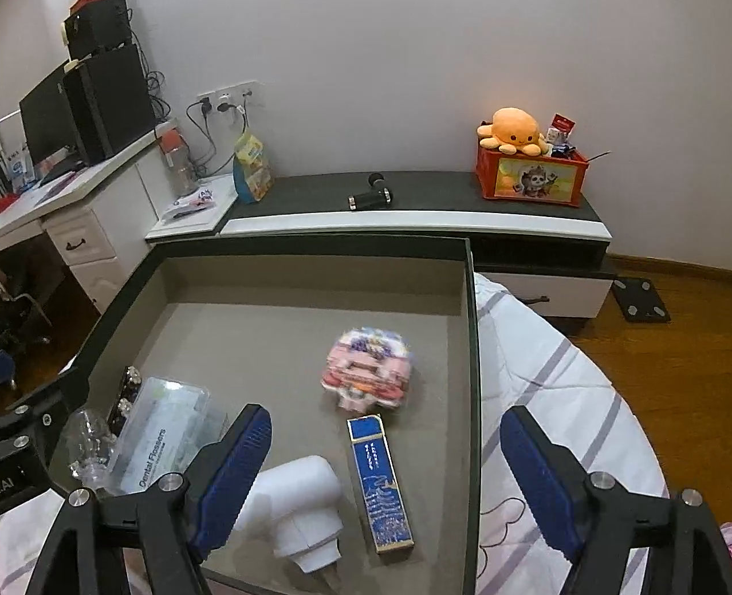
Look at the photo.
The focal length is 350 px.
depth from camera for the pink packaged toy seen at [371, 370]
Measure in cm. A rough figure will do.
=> 21
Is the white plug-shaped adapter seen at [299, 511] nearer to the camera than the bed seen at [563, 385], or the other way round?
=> white plug-shaped adapter
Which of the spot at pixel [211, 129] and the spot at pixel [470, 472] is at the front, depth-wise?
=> spot at pixel [470, 472]
